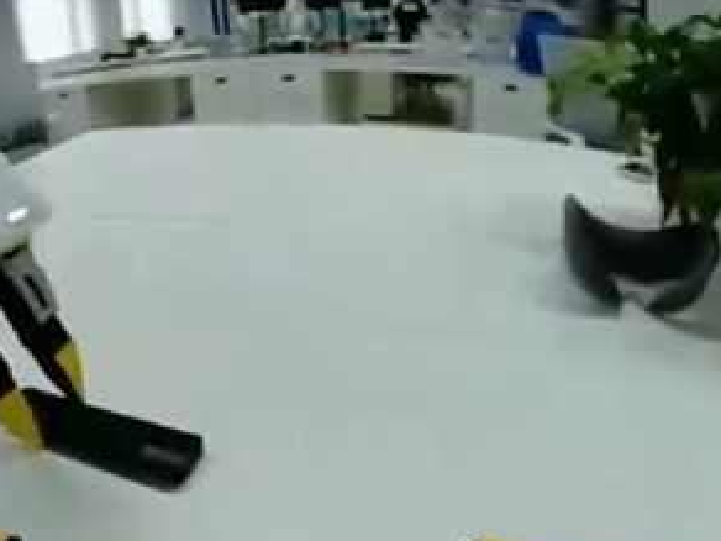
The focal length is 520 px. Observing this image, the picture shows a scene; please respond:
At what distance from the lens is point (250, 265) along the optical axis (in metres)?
0.528

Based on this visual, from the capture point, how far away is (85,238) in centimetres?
58.5

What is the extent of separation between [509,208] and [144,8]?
4.051 metres

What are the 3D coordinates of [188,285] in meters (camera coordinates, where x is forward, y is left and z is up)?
(0.489, 0.167, -0.014)

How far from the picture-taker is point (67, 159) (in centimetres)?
92.7

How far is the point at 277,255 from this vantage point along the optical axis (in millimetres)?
547

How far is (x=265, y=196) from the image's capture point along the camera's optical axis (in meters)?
0.702

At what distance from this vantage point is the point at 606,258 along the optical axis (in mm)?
459

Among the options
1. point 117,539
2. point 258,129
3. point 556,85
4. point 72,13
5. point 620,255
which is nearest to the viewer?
point 117,539

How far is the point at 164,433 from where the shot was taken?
297 mm

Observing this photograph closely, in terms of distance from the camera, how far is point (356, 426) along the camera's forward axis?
0.336 metres

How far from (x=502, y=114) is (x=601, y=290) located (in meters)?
1.939

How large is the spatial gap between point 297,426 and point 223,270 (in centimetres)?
23.1

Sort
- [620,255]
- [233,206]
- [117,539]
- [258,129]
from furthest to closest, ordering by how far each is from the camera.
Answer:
[258,129]
[233,206]
[620,255]
[117,539]

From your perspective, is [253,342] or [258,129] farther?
[258,129]

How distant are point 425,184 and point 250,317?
413mm

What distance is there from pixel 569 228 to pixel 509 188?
28.5 cm

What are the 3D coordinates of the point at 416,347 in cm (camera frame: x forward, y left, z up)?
(41.7, -4.6, -6.1)

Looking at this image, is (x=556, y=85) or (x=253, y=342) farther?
(x=556, y=85)

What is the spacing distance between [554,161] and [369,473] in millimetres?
769

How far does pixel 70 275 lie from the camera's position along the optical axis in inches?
19.56

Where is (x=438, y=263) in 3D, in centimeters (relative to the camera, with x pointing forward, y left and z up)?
(54.2, -8.2, 0.8)

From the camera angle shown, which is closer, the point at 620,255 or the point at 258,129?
the point at 620,255
